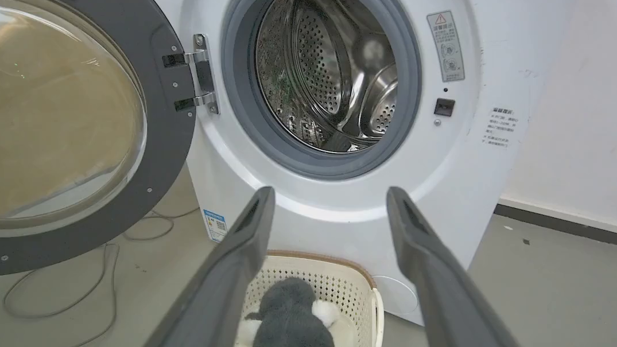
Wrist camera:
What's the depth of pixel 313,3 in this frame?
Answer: ~744 mm.
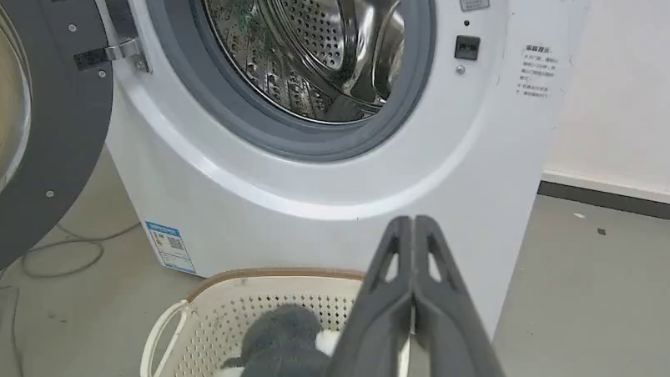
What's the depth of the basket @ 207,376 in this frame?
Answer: ~601 mm.
